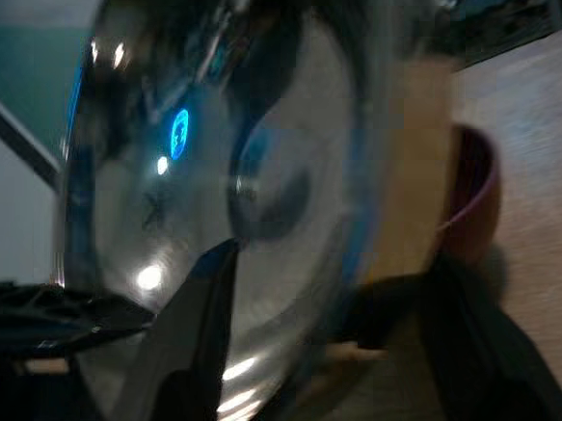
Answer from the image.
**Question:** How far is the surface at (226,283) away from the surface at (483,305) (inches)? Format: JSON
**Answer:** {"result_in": 2.1}

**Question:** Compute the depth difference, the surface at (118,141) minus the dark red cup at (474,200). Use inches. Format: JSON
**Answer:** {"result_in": 2.9}

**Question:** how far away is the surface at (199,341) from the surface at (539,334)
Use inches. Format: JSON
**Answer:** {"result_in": 6.5}

